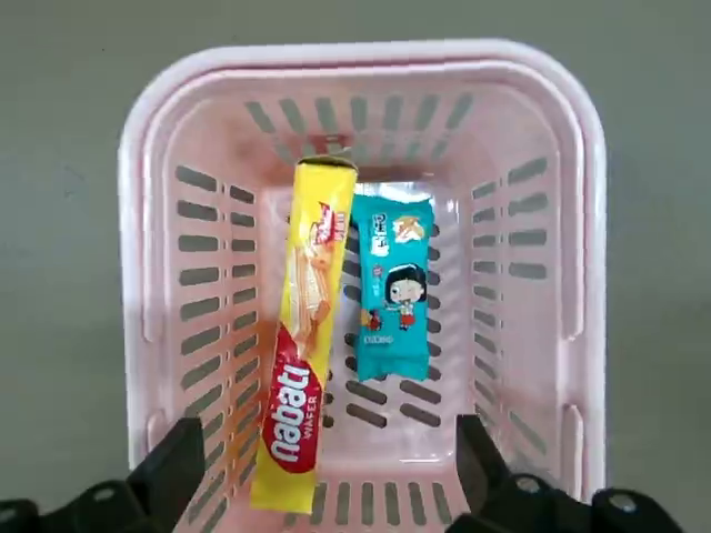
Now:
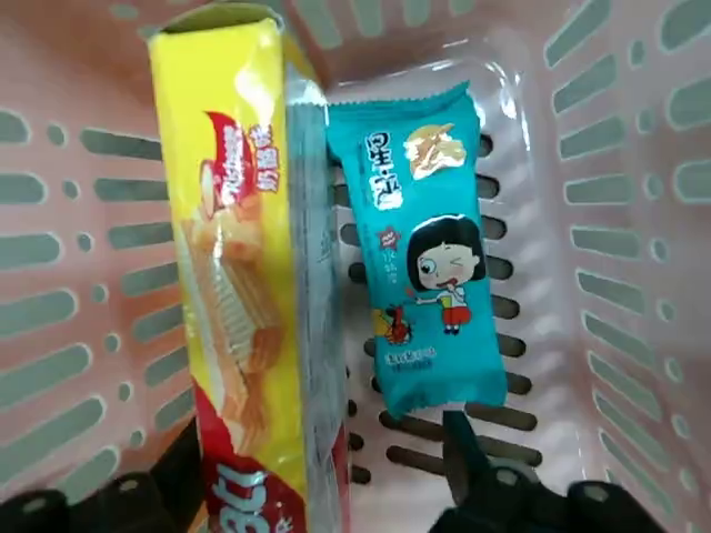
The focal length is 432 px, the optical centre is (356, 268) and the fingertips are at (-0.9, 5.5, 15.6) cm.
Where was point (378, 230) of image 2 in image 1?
[372, 265]
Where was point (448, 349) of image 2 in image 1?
[399, 338]
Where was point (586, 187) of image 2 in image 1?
[480, 264]
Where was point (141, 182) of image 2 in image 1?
[245, 216]
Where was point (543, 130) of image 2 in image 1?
[466, 230]
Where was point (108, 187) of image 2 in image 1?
[234, 217]
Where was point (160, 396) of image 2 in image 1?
[237, 338]
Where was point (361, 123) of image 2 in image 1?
[372, 207]
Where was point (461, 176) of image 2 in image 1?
[421, 245]
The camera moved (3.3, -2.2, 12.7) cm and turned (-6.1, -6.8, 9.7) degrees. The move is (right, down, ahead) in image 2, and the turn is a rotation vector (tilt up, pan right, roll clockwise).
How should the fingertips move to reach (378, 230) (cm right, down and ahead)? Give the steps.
Match in image 1: (372, 265)
Lens distortion: small
Without the rotation = (372, 265) rotated by (6.1, 6.8, -9.7) degrees = (419, 212)
Parallax in x = 419 - 378 = 41 px
Pixels from centre = 419 - 356 = 63 px
Depth = (focal length * move right - pixels from centre * move ahead) / parallax = (432 * 3.3 - 63 * 12.7) / 41 = (1425.6 - 800.1) / 41 = 625.5 / 41 = 15.3 cm
Right of the camera = (x - centre x) * depth / focal length = (378 - 356) * 15.3 / 432 = 0.8 cm
Down from the camera = (y - centre y) * depth / focal length = (230 - 268) * 15.3 / 432 = -1.3 cm
From the fingertips = (right, down, depth) - fingertips = (0.8, -1.3, 15.3) - (-0.9, 5.5, 15.6) = (1.7, -6.8, -0.3) cm
Is that point where the fingertips would close? no
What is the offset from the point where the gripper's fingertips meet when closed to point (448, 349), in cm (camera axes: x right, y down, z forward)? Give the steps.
Match in image 1: (399, 338)
Lens distortion: small
Without the rotation = (399, 338) rotated by (6.1, 6.8, -9.7) degrees = (458, 280)
Parallax in y = 280 - 349 = -69 px
Pixels from centre = 280 - 268 = 12 px
Depth = (focal length * move down - pixels from centre * move ahead) / parallax = (432 * (-2.2) - 12 * 12.7) / (-69) = (-950.4 - 152.4) / (-69) = -1102.8 / (-69) = 16.0 cm
Right of the camera = (x - centre x) * depth / focal length = (448 - 356) * 16.0 / 432 = 3.4 cm
Down from the camera = (y - centre y) * depth / focal length = (349 - 268) * 16.0 / 432 = 3.0 cm
From the fingertips = (right, down, depth) - fingertips = (3.4, 3.0, 16.0) - (-0.9, 5.5, 15.6) = (4.3, -2.5, 0.4) cm
Is that point where the fingertips would close? no
